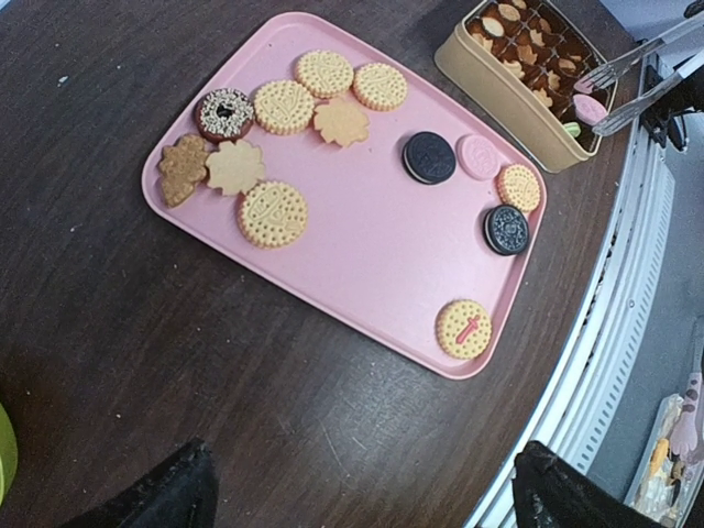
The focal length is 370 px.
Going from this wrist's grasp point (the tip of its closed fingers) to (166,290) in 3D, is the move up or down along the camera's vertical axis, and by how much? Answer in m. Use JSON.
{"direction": "up", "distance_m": 0.042}

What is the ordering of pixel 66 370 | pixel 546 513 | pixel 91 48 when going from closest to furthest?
pixel 546 513, pixel 66 370, pixel 91 48

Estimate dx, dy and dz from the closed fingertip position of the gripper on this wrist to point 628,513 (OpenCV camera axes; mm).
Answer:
(53, -5, -42)

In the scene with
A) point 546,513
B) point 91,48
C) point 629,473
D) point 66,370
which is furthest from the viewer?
point 629,473

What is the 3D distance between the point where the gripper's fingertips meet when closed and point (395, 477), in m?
0.209

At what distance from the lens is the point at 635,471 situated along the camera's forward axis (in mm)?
356

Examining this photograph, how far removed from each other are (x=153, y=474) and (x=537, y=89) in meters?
0.401

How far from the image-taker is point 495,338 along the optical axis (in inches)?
11.53

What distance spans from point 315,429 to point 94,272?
0.200 meters

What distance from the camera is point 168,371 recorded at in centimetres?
23.0

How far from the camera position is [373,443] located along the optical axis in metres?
0.267

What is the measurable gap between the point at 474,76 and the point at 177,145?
0.266 m

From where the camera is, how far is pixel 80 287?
0.707 ft

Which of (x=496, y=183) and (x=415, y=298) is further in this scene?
(x=496, y=183)

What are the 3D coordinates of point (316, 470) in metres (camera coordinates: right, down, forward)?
(-0.034, 0.146, 0.252)

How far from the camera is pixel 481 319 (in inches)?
11.53

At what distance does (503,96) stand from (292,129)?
19.9 cm

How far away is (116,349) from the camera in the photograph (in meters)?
0.220

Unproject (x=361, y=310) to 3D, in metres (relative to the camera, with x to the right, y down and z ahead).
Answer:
(0.000, 0.026, 0.272)

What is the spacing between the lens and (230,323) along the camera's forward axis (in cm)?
24.7

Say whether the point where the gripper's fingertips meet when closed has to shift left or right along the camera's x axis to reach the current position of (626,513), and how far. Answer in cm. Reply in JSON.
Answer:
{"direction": "right", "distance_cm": 5.3}

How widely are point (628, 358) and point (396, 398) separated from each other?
12.13 inches

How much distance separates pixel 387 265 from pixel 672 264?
459mm

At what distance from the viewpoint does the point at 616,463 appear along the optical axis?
1.131ft

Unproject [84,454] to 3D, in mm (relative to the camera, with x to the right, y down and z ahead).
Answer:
(-207, 134, 201)

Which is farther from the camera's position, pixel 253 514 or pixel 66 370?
pixel 253 514

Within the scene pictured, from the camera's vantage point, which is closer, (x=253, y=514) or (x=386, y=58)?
(x=253, y=514)
